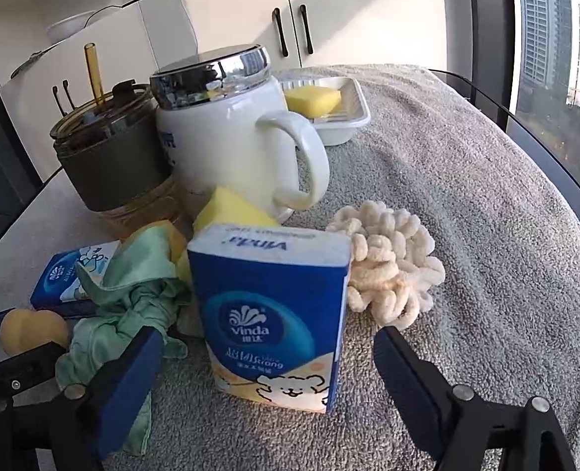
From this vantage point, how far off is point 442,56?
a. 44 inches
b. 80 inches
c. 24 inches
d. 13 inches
c
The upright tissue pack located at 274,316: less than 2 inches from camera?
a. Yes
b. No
b
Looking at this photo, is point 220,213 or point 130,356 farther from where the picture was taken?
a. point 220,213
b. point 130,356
a
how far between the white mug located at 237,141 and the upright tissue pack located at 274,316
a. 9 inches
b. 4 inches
b
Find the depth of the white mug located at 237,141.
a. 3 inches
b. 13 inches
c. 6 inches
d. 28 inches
c
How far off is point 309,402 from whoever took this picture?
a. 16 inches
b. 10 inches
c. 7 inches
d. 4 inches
d
